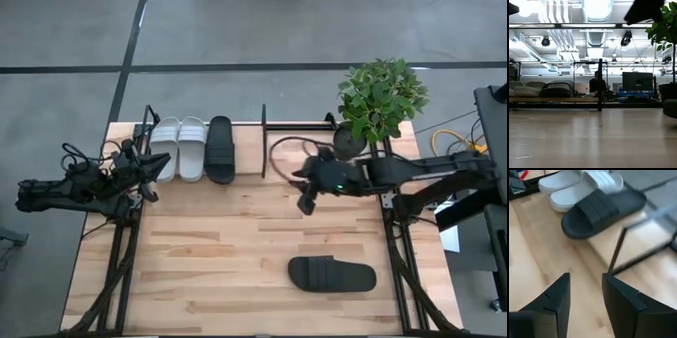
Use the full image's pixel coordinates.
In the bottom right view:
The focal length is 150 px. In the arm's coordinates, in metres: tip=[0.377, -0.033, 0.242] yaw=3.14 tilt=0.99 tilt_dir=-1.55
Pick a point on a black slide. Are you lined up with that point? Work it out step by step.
Black slide: at (604, 209)
Where the gripper would land if it went straight down: (584, 333)
Gap right in the image ≈ 0.055 m
Gap up in the image ≈ 0.251 m
Image right, in the arm's axes = (cos(yaw), sin(yaw)) = (cos(3.14), sin(3.14)) = (-1.000, 0.002)
Image up, in the arm's axes = (-sin(yaw), cos(yaw)) = (-0.002, -1.000)
Move = gap right × image right + gap up × image up = 0.055 × (-1.000, 0.002) + 0.251 × (-0.002, -1.000) = (-0.056, -0.251) m
Goal = tip + move = (0.377, -0.033) + (-0.056, -0.251) = (0.321, -0.284) m
Length of the move = √((-0.056)² + (-0.251)²) = 0.257 m
Lined up (within 0.02 m)? 0.257 ≥ 0.02, so no
